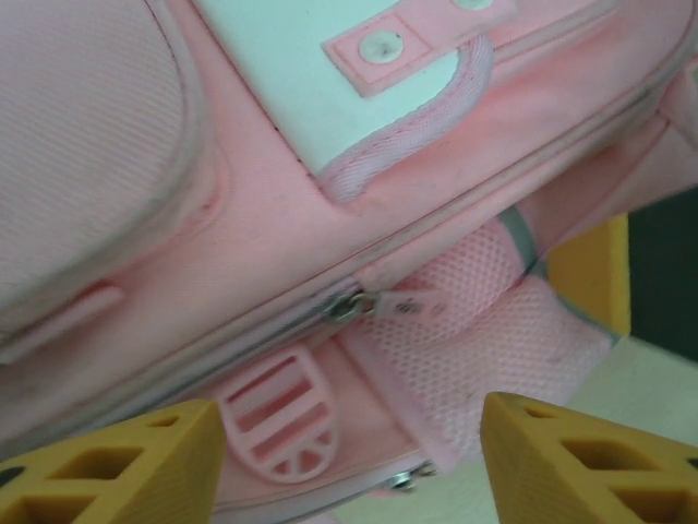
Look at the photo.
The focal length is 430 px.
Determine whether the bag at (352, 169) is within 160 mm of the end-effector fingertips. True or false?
true

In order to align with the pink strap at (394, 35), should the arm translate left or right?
right

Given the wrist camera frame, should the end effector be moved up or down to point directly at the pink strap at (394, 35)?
up

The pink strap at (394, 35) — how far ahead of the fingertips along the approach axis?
72 mm

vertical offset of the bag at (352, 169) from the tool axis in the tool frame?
up: 43 mm

